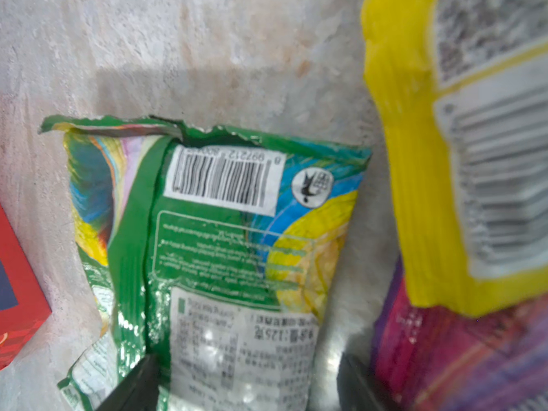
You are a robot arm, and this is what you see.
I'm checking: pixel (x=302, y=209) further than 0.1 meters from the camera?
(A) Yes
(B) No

B

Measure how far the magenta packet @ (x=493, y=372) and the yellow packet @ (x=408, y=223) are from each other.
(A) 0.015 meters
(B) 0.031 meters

B

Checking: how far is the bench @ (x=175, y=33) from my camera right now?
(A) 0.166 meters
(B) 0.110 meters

B

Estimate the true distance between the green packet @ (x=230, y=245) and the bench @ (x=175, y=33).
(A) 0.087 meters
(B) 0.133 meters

A

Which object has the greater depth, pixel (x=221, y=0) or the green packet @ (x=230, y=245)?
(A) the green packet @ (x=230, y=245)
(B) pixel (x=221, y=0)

B

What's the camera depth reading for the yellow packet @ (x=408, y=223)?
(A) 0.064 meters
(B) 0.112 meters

A

